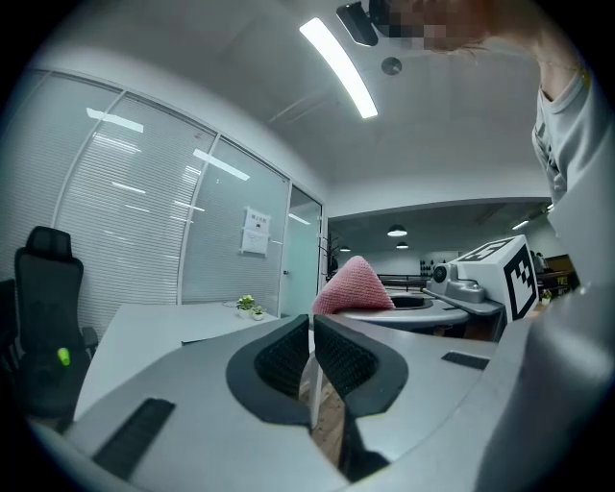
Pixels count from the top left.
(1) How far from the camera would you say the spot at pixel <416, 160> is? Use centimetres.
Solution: 183 cm
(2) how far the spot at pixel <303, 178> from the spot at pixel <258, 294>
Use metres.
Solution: 1.78 m
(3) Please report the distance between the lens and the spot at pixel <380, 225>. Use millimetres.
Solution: 3471 mm
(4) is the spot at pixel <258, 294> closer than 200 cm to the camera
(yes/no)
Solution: yes
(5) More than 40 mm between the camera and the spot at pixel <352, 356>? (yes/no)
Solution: yes
